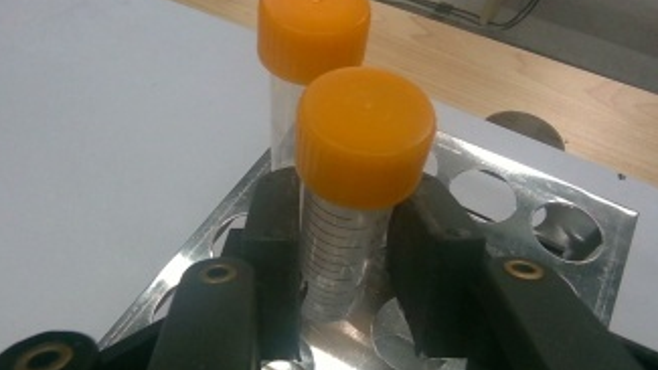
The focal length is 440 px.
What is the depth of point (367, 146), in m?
0.054
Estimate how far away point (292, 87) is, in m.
0.083
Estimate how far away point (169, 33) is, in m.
0.284
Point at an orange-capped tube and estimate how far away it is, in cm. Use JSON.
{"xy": [365, 122], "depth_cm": 5.6}
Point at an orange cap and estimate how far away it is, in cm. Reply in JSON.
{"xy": [314, 7], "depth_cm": 7.8}
